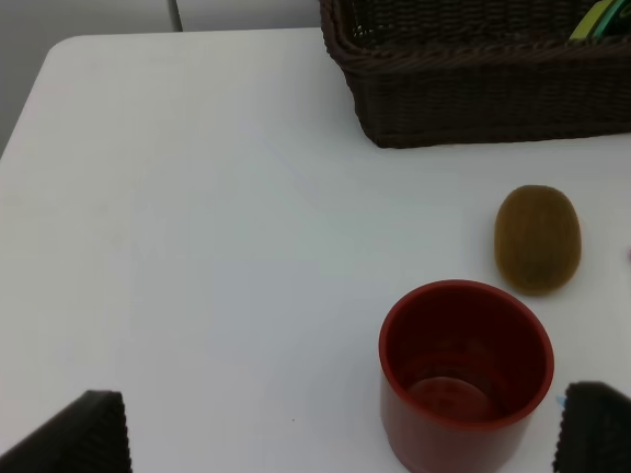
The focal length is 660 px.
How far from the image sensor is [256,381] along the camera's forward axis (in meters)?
0.418

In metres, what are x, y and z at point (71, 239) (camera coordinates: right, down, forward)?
(-0.182, 0.002, 0.502)

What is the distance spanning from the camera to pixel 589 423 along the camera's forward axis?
0.354 feet

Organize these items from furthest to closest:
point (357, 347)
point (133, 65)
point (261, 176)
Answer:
point (133, 65)
point (261, 176)
point (357, 347)

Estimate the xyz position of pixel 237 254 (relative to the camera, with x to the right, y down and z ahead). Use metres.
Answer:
(-0.057, 0.013, 0.488)

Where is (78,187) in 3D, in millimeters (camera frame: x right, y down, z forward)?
(-189, -39, 538)

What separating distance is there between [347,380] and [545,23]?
1.342 feet

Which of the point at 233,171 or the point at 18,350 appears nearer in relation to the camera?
the point at 18,350

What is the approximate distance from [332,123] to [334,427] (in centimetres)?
28.2

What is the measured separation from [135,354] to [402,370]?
176 mm

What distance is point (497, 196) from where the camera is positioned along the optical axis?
1.691 ft

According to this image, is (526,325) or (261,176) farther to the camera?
(261,176)

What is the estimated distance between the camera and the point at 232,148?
0.564 m

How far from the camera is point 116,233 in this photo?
0.504 metres

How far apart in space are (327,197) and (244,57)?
20.6 centimetres

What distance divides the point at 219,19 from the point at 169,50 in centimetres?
6.6

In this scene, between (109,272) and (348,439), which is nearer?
(348,439)

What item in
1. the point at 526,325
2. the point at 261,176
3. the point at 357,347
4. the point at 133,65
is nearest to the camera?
the point at 526,325

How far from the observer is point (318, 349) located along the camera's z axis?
0.432 m

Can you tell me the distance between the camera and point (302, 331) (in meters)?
0.442

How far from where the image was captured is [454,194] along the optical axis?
0.519 m

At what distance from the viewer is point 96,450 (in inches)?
4.22

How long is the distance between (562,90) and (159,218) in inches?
12.48
